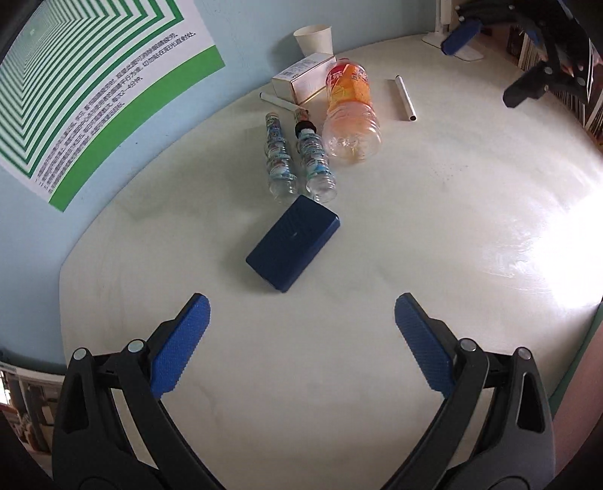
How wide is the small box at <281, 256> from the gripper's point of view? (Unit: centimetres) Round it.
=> 5 cm.
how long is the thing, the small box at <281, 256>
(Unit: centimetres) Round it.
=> 9 cm.
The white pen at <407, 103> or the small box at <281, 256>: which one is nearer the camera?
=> The small box.
